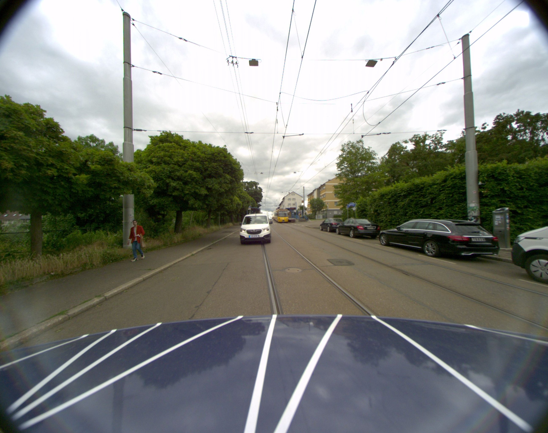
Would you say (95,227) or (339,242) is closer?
(339,242)

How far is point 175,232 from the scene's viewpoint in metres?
13.4

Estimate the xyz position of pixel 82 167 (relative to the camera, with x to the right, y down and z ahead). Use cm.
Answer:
(-536, -141, 534)

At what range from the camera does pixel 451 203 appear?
34.3 ft

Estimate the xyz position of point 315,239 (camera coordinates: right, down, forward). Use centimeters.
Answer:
(271, 136, 1285)

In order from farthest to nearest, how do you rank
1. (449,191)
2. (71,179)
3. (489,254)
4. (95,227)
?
(95,227) → (449,191) → (489,254) → (71,179)

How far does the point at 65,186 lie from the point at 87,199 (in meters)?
0.59

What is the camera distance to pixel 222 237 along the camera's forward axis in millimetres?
17065

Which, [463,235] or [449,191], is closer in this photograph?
[463,235]

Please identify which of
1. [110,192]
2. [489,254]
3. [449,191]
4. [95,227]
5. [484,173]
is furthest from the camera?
[95,227]

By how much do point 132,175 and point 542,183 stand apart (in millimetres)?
17961

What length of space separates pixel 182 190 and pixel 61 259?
18.4 feet

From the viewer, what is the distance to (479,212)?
9.26 metres

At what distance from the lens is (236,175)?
12.5 m

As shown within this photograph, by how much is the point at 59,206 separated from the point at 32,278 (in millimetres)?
1860

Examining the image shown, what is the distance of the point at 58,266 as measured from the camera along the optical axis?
5.48 m

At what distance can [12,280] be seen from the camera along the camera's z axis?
4.54 meters

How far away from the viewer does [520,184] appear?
28.0 ft

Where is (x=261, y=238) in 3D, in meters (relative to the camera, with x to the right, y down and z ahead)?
(-0.74, 1.08, 10.65)

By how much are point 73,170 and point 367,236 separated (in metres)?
16.1

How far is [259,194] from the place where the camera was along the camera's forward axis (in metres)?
77.3

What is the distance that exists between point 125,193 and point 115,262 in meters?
2.85
